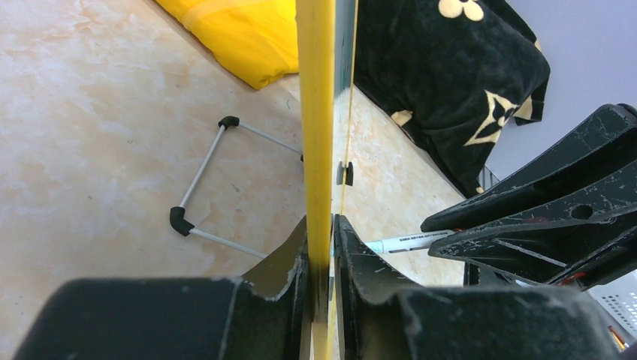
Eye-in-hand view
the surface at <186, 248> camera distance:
25.3 centimetres
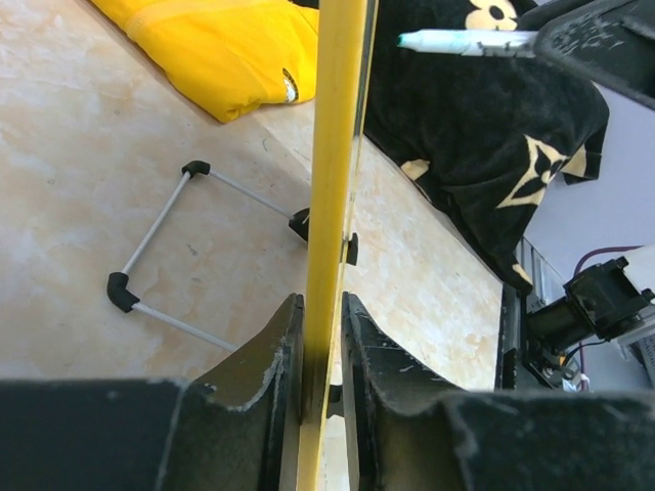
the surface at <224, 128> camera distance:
43.8 centimetres
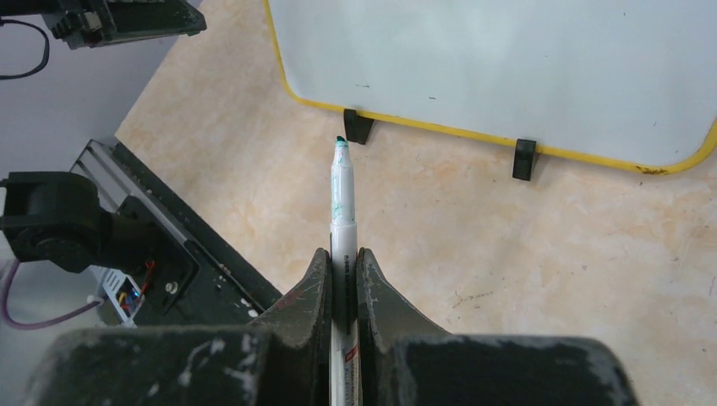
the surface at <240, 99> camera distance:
48.4 centimetres
